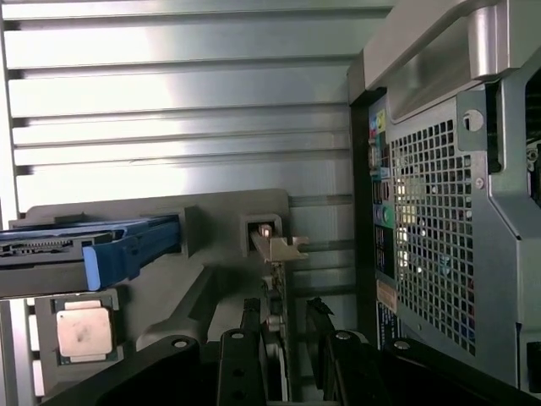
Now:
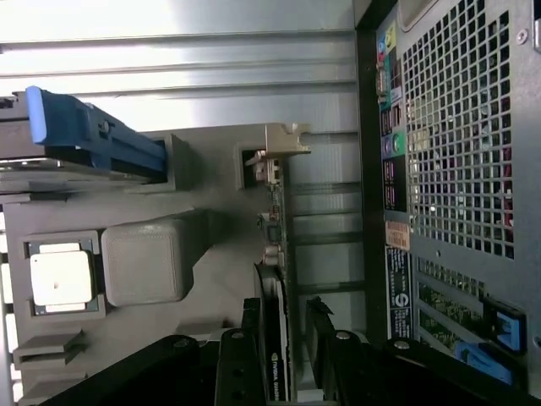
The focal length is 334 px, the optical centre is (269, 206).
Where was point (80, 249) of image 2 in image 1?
[101, 305]
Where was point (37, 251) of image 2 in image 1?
[62, 308]
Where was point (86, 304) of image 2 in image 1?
[107, 354]
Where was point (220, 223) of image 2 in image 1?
[227, 279]
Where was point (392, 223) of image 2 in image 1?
[382, 284]
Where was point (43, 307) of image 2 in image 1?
[68, 358]
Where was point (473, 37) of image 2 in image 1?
[446, 160]
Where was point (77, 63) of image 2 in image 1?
[96, 134]
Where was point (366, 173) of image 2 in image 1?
[359, 235]
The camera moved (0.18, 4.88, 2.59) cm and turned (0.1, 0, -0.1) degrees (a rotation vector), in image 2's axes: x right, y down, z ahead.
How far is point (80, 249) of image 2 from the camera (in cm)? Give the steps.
In image 1: (101, 305)
Lens distortion: small
Without the rotation = (101, 305) rotated by (-0.1, 0, 0.1) degrees = (101, 305)
Shift in y = 305 - 249 = 56 px
Pixels from centre = 305 - 206 = 99 px
Depth = (focal length * move down - pixels from centre * move ahead) / shift = (334 * 4.88 - 99 * 2.59) / 56 = (1629.92 - 256.41) / 56 = 1373.51 / 56 = 24.5 cm
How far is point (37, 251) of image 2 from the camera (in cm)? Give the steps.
In image 1: (62, 308)
Lens distortion: small
Without the rotation = (62, 308) rotated by (-0.1, 0, 0.1) degrees = (62, 308)
Shift in y = 308 - 251 = 57 px
Pixels from centre = 308 - 206 = 102 px
Depth = (focal length * move down - pixels from centre * move ahead) / shift = (334 * 4.88 - 102 * 2.59) / 57 = (1629.92 - 264.18) / 57 = 1365.74 / 57 = 24.0 cm
